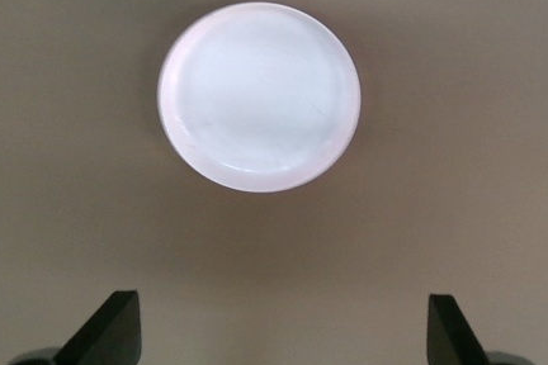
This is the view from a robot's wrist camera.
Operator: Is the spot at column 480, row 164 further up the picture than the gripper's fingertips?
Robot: yes
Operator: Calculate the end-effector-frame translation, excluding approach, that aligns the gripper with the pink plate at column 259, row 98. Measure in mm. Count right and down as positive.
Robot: [-44, -52]
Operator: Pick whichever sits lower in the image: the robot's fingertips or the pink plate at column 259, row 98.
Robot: the robot's fingertips
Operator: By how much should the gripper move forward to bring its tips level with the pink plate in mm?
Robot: 312
